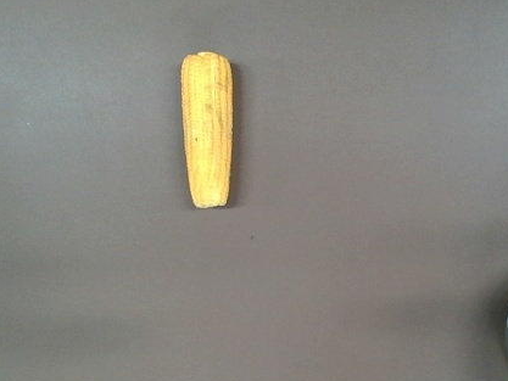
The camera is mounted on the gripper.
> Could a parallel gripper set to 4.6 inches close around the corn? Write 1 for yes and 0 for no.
1
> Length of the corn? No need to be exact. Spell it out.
Six inches
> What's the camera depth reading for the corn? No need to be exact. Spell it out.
Eighteen inches
